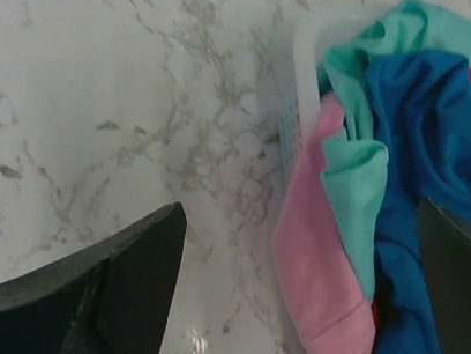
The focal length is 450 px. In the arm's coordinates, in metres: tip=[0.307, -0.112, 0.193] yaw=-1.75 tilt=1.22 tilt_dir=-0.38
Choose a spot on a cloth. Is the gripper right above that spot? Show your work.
Cloth: pixel (328, 307)
Going straight down, the gripper lands at: (169, 252)
Offset right in the image: about 0.056 m
Offset up in the image: about -0.033 m
Image right, in the arm's axes = (cos(yaw), sin(yaw)) = (cos(-1.75), sin(-1.75)) = (-0.178, -0.984)
Image up, in the arm's axes = (-sin(yaw), cos(yaw)) = (0.984, -0.178)
Move = offset right * image right + offset up * image up = 0.056 * (-0.178, -0.984) + (-0.033) * (0.984, -0.178) = (-0.042, -0.049) m
Goal = tip + move = (0.307, -0.112) + (-0.042, -0.049) = (0.265, -0.161) m
Distance to move = sqrt((-0.042)^2 + (-0.049)^2) = 0.065 m
Lined up (within 0.02 m)? 0.065 >= 0.02, so no
